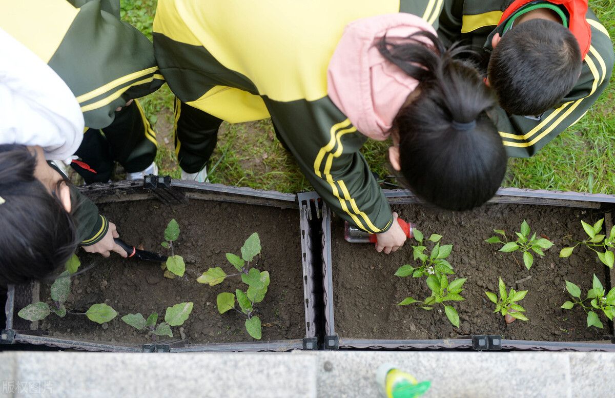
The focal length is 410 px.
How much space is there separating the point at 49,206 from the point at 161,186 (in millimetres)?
506

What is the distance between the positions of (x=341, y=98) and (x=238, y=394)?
0.59m

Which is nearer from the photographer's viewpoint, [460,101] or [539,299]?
[460,101]

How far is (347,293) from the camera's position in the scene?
148cm

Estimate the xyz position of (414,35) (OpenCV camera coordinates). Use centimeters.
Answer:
(20, -30, 75)

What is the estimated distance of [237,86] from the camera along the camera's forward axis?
1049mm

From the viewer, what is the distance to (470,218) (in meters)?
1.53

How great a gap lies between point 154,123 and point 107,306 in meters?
0.99

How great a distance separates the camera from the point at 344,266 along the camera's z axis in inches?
58.9

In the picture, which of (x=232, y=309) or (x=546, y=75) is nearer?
(x=546, y=75)

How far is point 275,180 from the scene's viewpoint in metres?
1.91

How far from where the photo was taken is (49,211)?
2.79ft

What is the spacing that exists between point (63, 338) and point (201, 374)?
89cm

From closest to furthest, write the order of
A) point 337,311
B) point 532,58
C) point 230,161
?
point 532,58
point 337,311
point 230,161

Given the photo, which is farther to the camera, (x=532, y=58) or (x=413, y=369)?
(x=532, y=58)

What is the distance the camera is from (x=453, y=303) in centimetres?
146

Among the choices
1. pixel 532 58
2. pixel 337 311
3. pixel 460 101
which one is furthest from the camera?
pixel 337 311

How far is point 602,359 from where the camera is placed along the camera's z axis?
0.83m

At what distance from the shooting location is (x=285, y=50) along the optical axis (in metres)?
0.80

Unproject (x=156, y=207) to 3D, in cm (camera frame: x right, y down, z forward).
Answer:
(-56, 3, 154)

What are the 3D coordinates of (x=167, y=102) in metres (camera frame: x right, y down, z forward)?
(-0.68, -0.47, 2.01)

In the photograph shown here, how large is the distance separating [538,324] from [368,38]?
1222mm

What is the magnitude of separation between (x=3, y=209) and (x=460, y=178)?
2.83 feet
